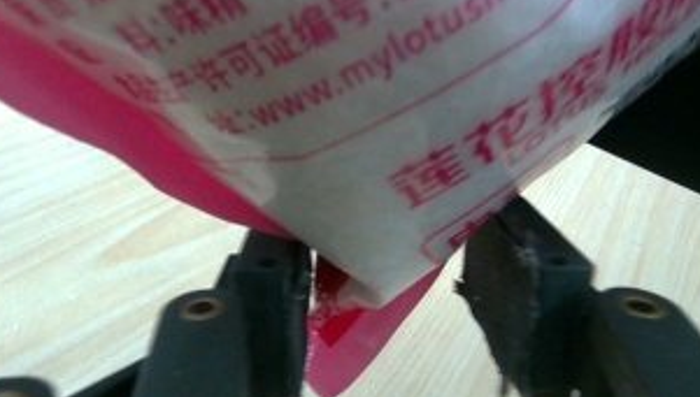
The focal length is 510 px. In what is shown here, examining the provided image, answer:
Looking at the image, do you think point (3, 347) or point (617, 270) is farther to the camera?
point (617, 270)

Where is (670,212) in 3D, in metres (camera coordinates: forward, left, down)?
(0.278, -0.178, 0.008)

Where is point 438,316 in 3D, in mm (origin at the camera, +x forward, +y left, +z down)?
(181, -32, 42)

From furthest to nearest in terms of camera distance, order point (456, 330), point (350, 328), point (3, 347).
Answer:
point (456, 330)
point (3, 347)
point (350, 328)

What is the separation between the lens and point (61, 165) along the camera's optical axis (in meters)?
0.202

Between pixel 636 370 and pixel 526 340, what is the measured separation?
2.1 centimetres

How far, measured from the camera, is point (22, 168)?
0.196m

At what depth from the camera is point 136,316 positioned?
15.4 cm

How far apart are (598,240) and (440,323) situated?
11.0cm

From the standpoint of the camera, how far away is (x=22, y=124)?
217 mm

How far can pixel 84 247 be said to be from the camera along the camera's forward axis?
171 mm

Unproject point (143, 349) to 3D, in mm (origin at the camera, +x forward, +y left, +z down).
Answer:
(146, 60, 44)

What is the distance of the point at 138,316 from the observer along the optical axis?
15.4 cm

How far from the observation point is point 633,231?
0.254m

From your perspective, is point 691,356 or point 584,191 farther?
point 584,191

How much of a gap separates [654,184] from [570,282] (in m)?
0.272

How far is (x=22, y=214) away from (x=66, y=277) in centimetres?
3.6

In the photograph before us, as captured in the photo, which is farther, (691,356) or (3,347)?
(3,347)

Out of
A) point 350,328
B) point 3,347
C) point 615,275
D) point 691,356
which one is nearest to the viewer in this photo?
point 691,356

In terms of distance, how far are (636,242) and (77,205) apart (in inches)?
9.83

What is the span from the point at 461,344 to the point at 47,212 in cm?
15.4

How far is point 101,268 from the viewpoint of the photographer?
0.166m

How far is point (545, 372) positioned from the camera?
79mm
